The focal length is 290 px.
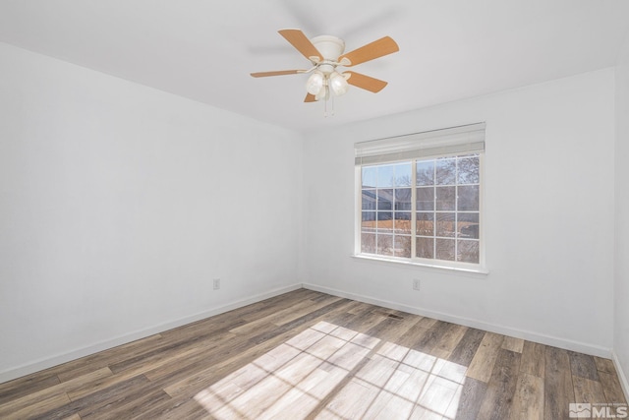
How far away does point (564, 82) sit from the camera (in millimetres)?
2703

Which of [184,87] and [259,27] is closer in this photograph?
[259,27]

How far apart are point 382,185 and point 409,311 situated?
65.2 inches

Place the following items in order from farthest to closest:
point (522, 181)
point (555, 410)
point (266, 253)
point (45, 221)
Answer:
point (266, 253) > point (522, 181) > point (45, 221) > point (555, 410)

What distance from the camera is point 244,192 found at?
390 centimetres

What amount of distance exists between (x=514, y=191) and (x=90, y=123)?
405 cm

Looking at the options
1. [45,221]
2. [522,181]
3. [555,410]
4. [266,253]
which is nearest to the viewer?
[555,410]

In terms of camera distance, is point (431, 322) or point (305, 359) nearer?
point (305, 359)

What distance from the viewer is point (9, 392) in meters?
2.07

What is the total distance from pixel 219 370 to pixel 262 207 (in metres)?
2.22

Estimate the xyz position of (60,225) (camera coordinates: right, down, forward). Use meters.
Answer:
(-2.12, 0.13, 2.46)

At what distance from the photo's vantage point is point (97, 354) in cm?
260

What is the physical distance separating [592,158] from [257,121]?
11.9ft

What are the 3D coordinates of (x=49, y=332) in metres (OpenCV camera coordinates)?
(-2.16, 1.00, 2.40)

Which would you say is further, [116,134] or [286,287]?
[286,287]

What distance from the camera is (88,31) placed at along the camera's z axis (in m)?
2.07

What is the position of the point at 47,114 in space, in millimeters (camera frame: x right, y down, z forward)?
(-2173, -776, 2400)

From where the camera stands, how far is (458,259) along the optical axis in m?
3.39

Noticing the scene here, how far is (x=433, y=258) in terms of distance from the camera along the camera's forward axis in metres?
3.56

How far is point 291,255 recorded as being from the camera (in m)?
4.59

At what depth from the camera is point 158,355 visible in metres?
2.60

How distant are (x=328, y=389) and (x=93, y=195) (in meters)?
2.56

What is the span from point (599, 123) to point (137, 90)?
14.0 ft
